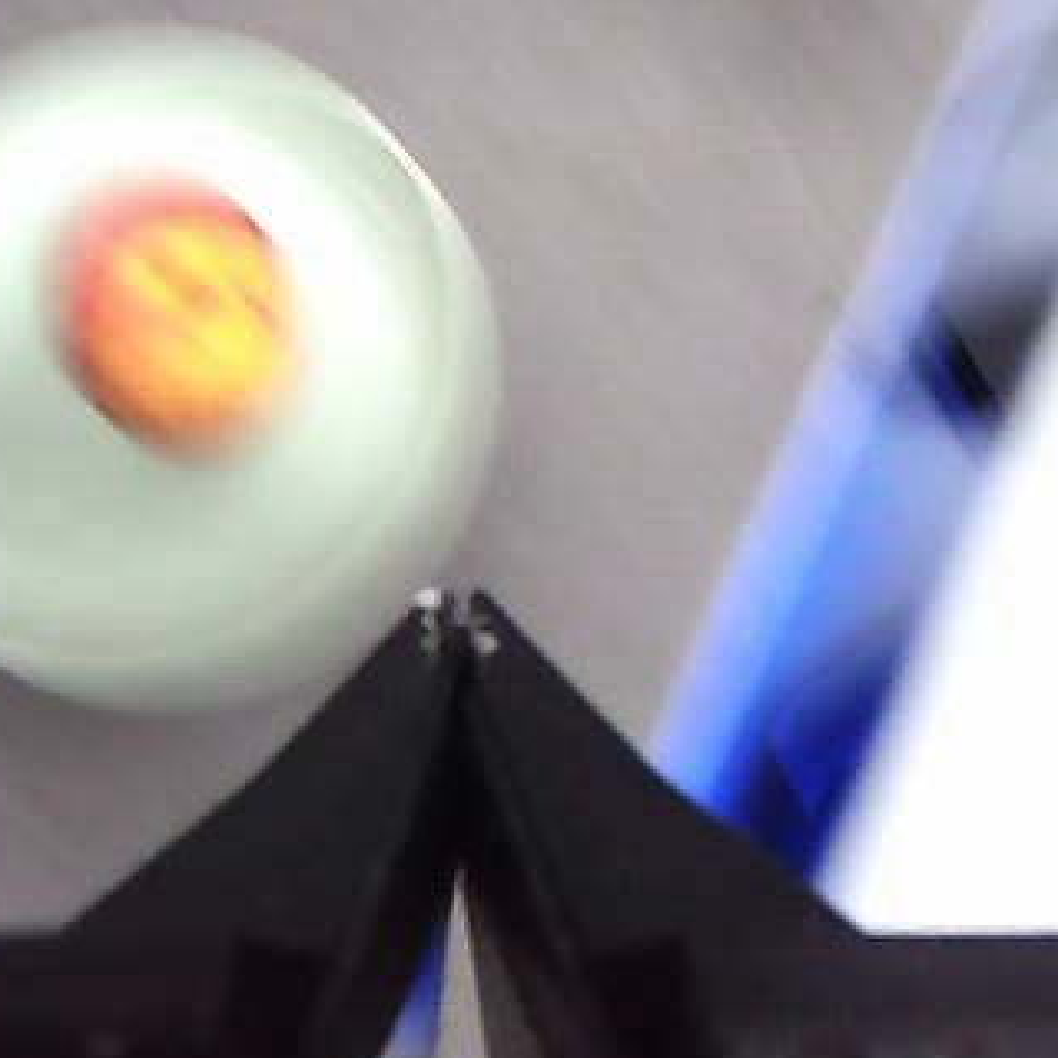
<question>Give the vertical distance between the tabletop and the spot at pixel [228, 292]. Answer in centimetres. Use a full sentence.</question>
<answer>Relative to the tabletop, the height of the spot at pixel [228, 292] is 5.2 cm.</answer>
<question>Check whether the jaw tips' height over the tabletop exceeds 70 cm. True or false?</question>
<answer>False</answer>
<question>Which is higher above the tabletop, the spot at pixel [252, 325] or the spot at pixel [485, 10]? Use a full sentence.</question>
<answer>Of the spot at pixel [252, 325] and the spot at pixel [485, 10], the spot at pixel [252, 325] is higher.</answer>
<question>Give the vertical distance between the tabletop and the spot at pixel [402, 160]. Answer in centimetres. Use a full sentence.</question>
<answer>Measured up from the tabletop, the spot at pixel [402, 160] is at 2.0 cm.</answer>
